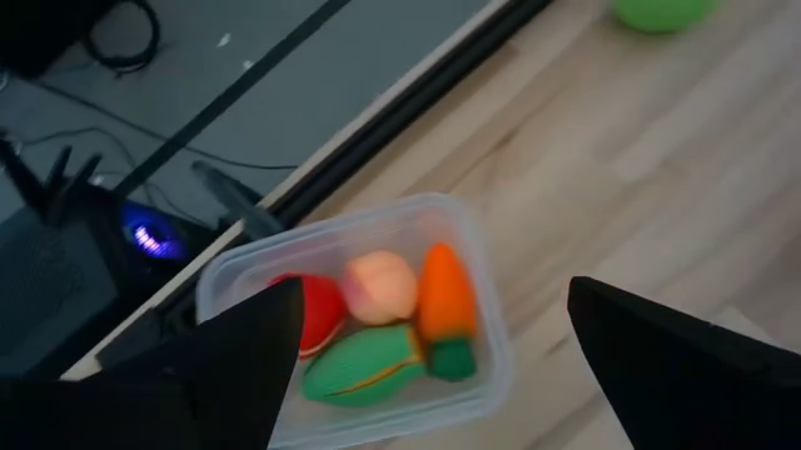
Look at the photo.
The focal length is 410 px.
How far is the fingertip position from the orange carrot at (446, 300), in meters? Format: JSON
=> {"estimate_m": 0.159}
